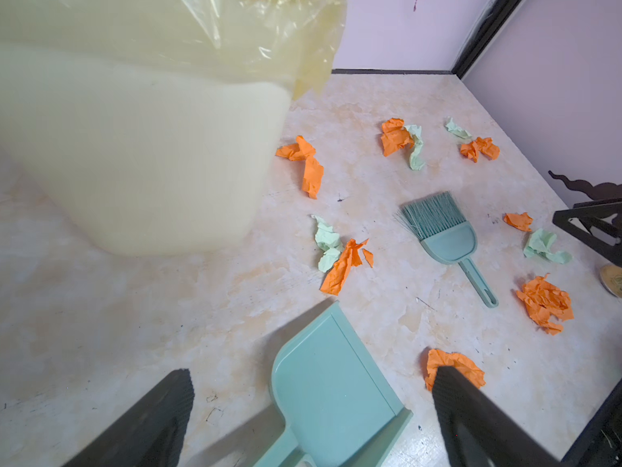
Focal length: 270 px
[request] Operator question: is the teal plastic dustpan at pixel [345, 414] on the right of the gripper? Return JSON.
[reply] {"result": true}
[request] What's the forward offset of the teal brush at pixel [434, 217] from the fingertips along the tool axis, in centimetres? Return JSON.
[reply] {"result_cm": 37.0}
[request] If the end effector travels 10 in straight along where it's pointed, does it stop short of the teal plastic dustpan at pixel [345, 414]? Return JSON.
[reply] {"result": false}
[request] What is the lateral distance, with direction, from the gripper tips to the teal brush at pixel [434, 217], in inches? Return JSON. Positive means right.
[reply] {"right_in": 8.7}
